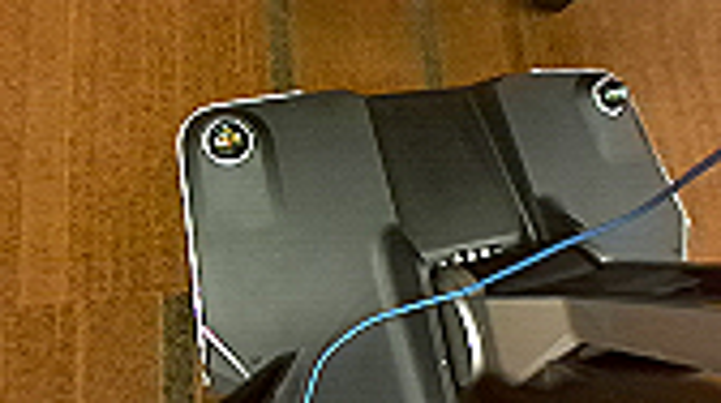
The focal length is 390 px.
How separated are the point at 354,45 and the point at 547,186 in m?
0.500

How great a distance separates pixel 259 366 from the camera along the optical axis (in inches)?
14.77

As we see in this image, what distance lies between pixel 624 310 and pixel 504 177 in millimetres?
312

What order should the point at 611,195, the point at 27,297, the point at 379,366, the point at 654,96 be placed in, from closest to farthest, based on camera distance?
1. the point at 379,366
2. the point at 611,195
3. the point at 27,297
4. the point at 654,96

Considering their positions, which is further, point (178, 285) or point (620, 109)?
point (178, 285)

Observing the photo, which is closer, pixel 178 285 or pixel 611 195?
pixel 611 195

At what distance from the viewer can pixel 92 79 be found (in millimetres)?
682

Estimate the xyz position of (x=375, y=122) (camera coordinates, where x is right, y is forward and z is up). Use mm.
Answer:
(20, 510, 104)

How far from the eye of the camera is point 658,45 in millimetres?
1012

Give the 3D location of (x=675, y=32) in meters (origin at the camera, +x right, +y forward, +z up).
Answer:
(0.839, 1.033, 0.452)

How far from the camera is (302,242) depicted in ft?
1.385

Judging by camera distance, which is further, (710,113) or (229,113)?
(710,113)

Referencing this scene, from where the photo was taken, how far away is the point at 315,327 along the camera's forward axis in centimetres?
39.6

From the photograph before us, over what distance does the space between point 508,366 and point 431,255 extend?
17.0 cm

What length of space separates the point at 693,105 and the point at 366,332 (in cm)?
111.2

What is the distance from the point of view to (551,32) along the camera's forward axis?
3.085 ft

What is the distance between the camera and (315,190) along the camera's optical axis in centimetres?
44.2

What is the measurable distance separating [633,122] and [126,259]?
81.3 centimetres

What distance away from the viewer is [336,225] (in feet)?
1.422

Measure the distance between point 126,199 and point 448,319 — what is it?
0.565 meters

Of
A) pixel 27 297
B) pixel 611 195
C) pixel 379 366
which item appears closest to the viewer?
pixel 379 366

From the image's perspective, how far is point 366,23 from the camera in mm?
823

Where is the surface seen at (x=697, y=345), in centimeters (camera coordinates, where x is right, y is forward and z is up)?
(17.0, 19.6, -7.3)
